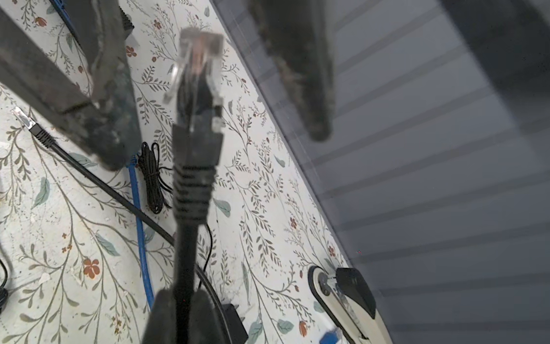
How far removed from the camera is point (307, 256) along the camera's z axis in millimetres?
529

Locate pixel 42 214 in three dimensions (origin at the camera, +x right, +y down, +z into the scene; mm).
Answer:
(-191, 36, 241)

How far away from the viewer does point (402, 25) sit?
507 millimetres

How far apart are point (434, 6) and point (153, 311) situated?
0.528 metres

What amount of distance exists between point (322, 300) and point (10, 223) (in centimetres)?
40.8

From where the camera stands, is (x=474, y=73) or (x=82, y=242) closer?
(x=82, y=242)

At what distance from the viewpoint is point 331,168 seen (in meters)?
0.622

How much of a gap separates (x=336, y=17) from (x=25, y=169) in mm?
482

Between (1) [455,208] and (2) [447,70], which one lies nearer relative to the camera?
(2) [447,70]

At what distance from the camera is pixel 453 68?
504 millimetres

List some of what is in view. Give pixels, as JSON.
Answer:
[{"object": "plug", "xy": [196, 72]}, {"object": "cable", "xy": [185, 240]}]

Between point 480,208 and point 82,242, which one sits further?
point 480,208

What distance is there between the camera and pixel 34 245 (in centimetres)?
23.1

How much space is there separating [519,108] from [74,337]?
54.5 cm

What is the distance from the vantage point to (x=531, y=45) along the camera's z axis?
46.7cm

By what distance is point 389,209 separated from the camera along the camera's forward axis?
60.5cm

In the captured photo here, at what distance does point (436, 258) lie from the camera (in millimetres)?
599

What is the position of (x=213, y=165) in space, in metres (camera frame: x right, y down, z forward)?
(-0.015, -0.001, 0.078)
